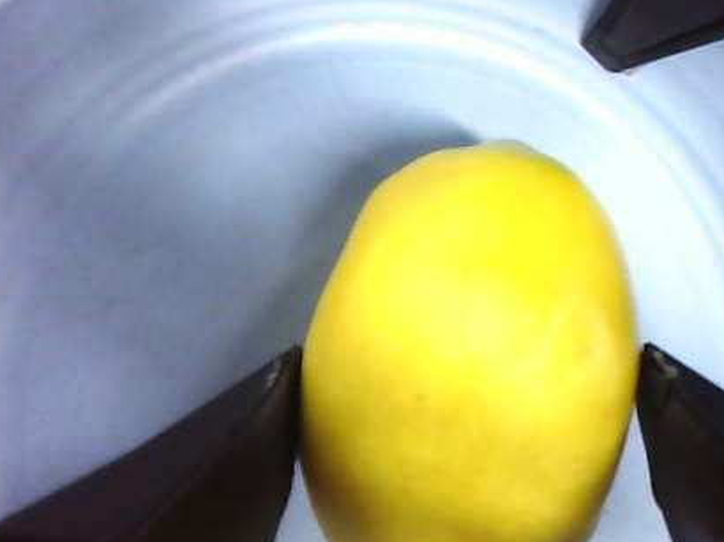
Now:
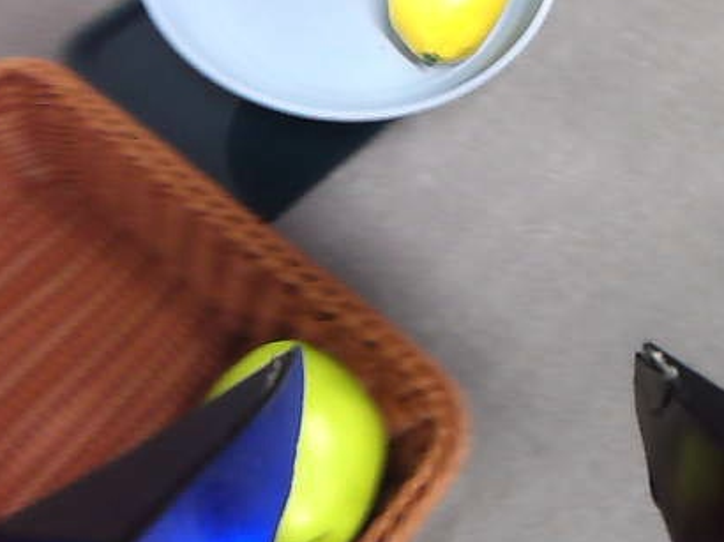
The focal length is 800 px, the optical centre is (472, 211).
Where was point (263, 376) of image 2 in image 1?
on the gripper
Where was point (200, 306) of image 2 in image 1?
out of view
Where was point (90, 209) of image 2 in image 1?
out of view
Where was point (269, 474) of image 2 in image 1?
on the gripper
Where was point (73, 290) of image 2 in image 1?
out of view
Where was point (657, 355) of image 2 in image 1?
on the gripper
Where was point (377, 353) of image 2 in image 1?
out of view
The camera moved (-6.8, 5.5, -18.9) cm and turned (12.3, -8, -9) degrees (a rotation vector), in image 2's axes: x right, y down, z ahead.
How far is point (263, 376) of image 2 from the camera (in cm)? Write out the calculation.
Match in image 1: it moves with the camera, so can't triangulate
Estimated depth ~ 10.4 cm
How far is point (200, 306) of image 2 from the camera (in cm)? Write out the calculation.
Match in image 1: out of view, so can't triangulate
Estimated depth ~ 39.3 cm
